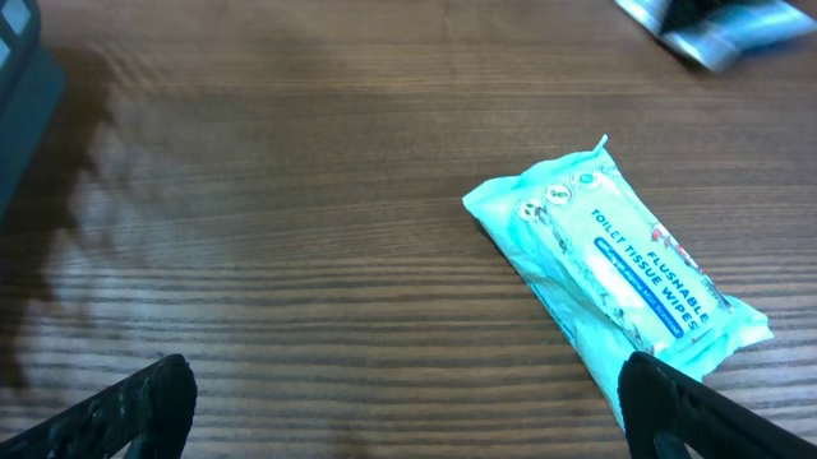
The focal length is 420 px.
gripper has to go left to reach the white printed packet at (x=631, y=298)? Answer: nope
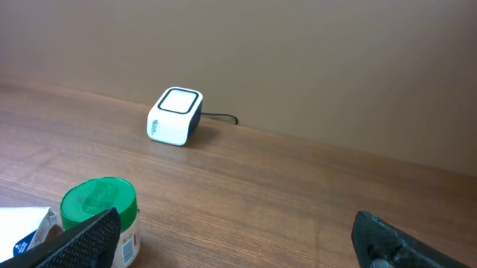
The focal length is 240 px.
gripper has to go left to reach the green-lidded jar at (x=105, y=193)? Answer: yep
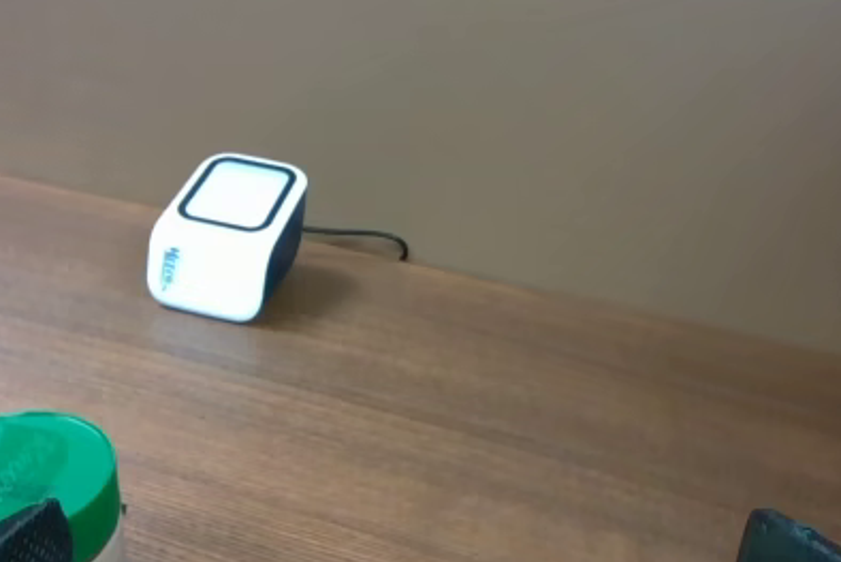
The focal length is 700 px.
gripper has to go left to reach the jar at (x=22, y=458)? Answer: yep
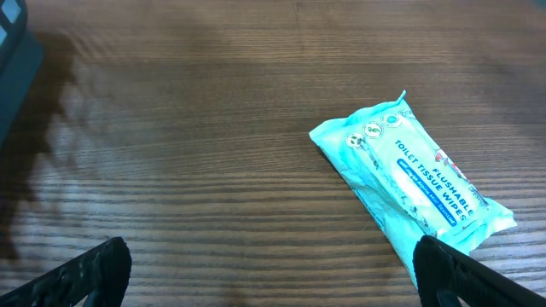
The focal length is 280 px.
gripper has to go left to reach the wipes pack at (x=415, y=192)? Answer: nope
